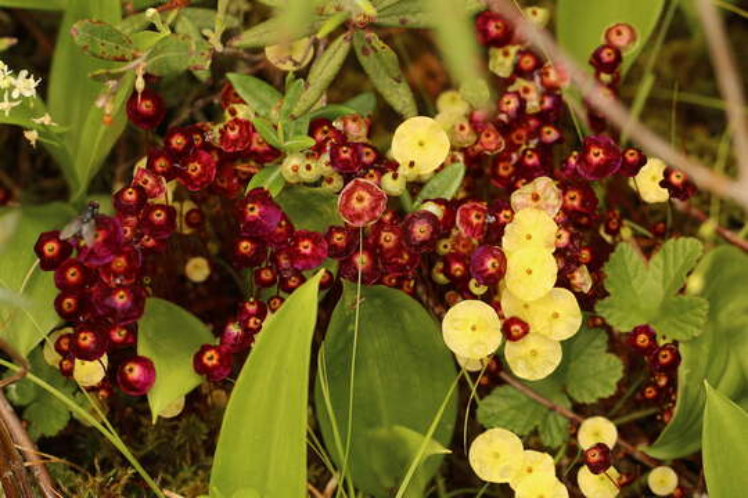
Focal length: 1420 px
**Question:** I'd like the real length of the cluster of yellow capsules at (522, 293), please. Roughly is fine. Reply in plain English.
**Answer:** Around 0.04 m long.

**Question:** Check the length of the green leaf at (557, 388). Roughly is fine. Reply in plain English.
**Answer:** around 0.03 m

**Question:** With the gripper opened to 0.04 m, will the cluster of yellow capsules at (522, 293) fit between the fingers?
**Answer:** yes

